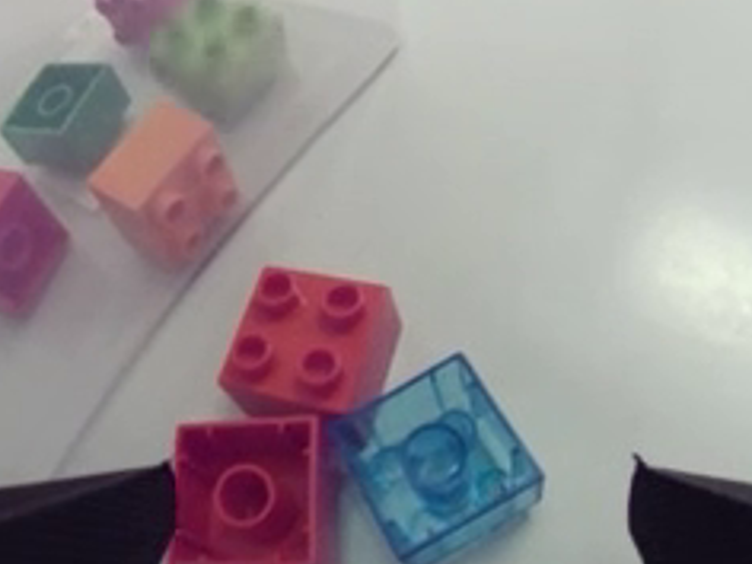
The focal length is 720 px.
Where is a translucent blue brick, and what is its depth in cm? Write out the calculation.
Position in the image: (425, 444)
Endpoints: (372, 502), (509, 422)
Span in pixels = √((509 − 372)² + (502 − 422)²) = 159 px
Real span ≈ 3.1 cm
Distance from the camera = focal length × real span ÷ span in pixels = 720 × 3.1 ÷ 159 = 14.0 cm
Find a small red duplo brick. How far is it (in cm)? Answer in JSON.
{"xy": [320, 323], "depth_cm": 15.9}
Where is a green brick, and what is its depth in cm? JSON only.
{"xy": [65, 125], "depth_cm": 12.9}
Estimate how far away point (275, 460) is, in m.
0.147
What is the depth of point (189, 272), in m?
0.190
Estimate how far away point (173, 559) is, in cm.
13.1
